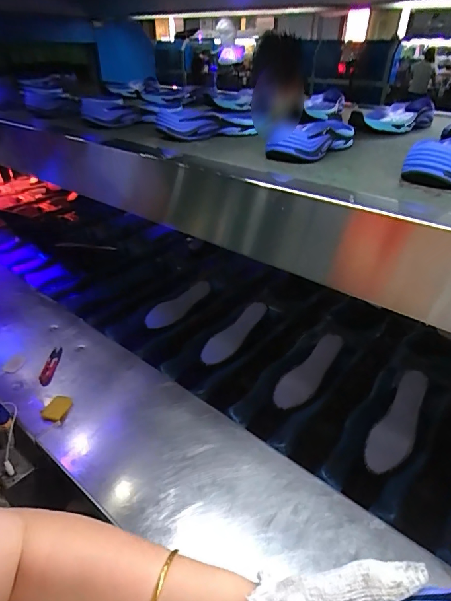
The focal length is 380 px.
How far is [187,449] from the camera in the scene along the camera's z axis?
61.7 centimetres

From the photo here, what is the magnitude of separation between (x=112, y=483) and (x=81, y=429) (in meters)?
0.121

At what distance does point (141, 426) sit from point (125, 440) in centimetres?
3.3

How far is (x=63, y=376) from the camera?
0.743 m

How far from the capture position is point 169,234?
1.317 metres

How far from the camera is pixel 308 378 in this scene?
2.537ft

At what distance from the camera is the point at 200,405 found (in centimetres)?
69.5

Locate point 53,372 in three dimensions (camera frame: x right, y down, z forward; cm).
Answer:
(-34.2, 14.3, 75.6)

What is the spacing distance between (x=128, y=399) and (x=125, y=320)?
1.053ft

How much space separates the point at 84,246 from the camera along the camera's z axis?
1.200 metres

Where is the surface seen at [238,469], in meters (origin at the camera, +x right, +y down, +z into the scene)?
(0.020, 0.261, 0.585)

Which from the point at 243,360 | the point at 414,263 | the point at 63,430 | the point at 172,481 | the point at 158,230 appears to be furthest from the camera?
the point at 158,230

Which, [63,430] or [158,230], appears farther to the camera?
[158,230]

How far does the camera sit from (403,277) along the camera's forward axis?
2.555 ft

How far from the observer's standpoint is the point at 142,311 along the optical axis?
1005 mm

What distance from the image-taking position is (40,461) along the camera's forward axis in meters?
0.697

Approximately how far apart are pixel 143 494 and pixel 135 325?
1.510ft

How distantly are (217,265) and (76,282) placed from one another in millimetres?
434

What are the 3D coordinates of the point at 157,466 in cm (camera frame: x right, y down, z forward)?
(-10.7, 26.1, 59.6)

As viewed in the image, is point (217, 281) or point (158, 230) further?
point (158, 230)

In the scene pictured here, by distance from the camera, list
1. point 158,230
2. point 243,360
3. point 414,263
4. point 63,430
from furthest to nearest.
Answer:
point 158,230 → point 243,360 → point 414,263 → point 63,430

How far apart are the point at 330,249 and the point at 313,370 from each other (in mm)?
250

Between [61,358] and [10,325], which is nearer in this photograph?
[61,358]
